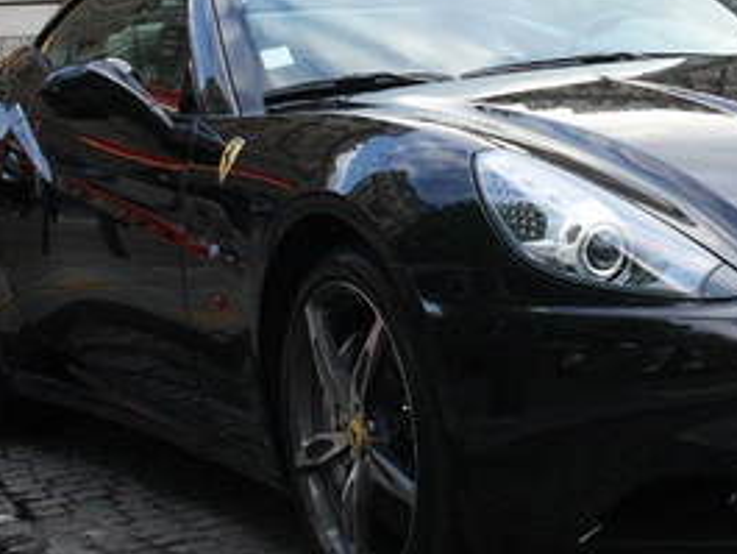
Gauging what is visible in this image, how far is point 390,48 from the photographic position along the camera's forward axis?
16.9ft

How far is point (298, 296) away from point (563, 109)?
659mm

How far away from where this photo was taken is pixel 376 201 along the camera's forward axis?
14.0 ft

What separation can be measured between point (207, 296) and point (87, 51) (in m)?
1.45

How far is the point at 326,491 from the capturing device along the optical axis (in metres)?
4.61

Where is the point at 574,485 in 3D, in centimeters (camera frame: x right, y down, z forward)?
(36, 37, 390)

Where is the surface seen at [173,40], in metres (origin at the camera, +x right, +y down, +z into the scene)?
(-0.47, -0.58, 5.47)

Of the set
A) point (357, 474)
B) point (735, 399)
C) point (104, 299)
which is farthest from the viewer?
point (104, 299)

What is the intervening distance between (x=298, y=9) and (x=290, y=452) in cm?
117

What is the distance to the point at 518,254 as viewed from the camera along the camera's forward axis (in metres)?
3.97

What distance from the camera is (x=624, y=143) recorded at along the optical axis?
4266 millimetres

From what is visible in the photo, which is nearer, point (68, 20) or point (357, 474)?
point (357, 474)

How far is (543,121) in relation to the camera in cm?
444

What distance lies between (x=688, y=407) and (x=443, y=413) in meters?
0.49

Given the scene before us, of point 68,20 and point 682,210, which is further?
point 68,20

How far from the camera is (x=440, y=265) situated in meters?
4.07

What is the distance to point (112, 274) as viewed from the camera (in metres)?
5.47

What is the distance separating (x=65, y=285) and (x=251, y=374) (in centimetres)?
114

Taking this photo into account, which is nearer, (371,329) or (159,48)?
(371,329)

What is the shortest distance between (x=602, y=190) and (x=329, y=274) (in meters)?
0.64

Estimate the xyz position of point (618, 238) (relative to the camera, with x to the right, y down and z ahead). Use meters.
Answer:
(0.44, -0.07, 3.93)

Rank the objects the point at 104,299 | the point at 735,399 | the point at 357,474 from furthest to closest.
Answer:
the point at 104,299
the point at 357,474
the point at 735,399

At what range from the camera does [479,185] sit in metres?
4.10
